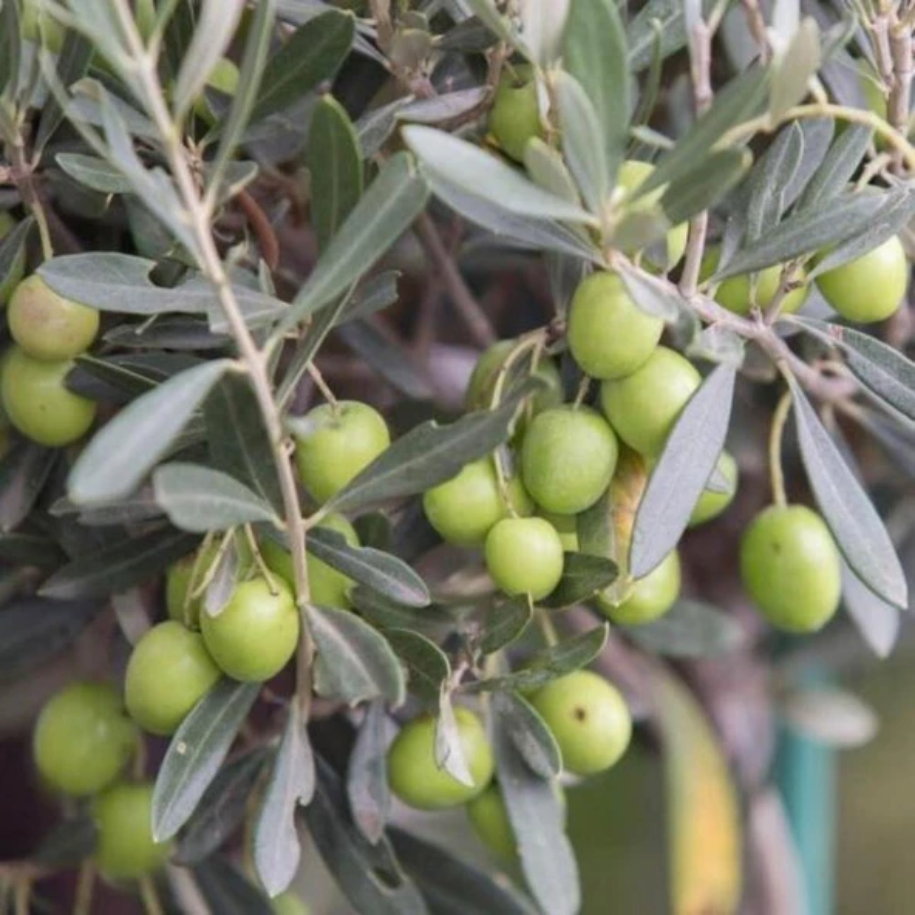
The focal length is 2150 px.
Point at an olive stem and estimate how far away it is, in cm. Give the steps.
Position in the image: (778, 450)
Opposite edges: (776, 504), (785, 391)
Apparent span = √((785 - 776)² + (504 - 391)²) = 113 px
Physical span ≈ 2.0 cm
Depth = focal length · physical span / apparent span = 2150 · 2.0 / 113 = 38.1 cm
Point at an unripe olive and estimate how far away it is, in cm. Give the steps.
Position in the image: (792, 568)
Opposite edges: (775, 506), (810, 631)
Apparent span = √((810 - 775)² + (631 - 506)²) = 130 px
Physical span ≈ 2.3 cm
Depth = focal length · physical span / apparent span = 2150 · 2.3 / 130 = 38.0 cm
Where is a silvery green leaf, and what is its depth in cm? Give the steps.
Position in the image: (847, 507)
Opposite edges: (790, 382), (898, 606)
Apparent span = √((898 - 790)² + (606 - 382)²) = 249 px
Physical span ≈ 4.1 cm
Depth = focal length · physical span / apparent span = 2150 · 4.1 / 249 = 35.4 cm
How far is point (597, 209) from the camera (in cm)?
31.2
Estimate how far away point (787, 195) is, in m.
0.35
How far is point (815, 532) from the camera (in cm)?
37.9
